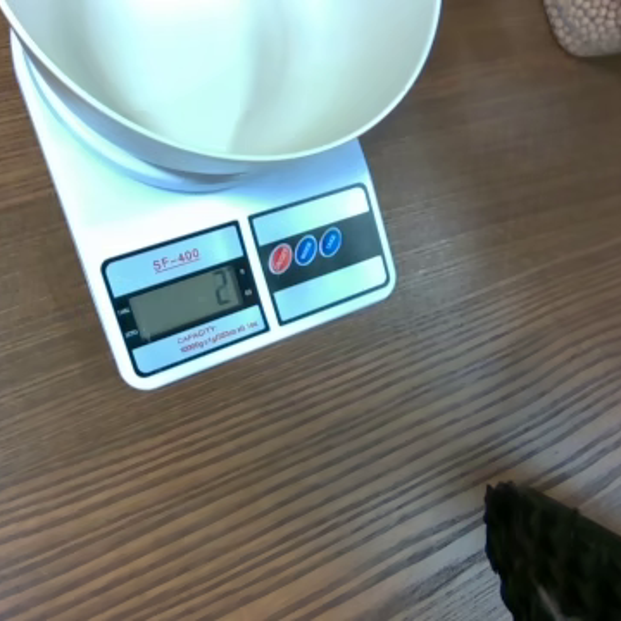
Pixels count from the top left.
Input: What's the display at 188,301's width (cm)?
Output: 2.0 centimetres.
